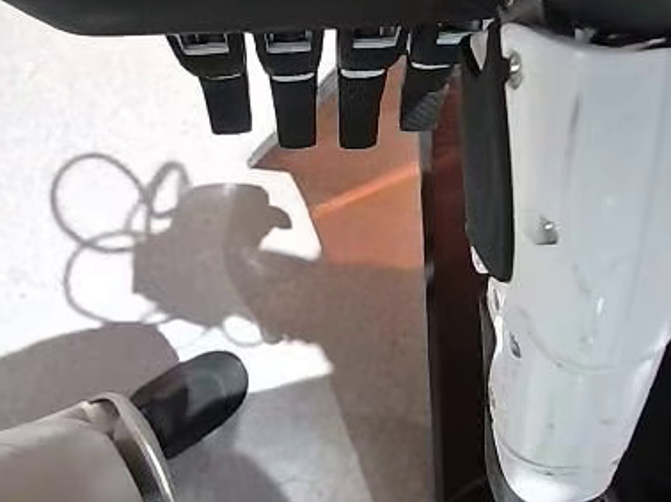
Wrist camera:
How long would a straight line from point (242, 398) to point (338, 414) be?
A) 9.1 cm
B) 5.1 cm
A)
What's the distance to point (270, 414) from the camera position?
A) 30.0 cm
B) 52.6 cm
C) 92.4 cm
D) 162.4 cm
B)
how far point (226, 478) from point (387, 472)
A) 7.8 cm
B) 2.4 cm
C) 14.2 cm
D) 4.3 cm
C)
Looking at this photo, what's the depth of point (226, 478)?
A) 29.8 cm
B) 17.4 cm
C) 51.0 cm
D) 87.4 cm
C)
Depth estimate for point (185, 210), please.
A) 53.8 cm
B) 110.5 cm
A)
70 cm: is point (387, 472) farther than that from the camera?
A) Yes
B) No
B)
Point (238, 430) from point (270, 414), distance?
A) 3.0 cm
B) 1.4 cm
A)
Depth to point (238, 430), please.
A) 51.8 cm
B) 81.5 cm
A)
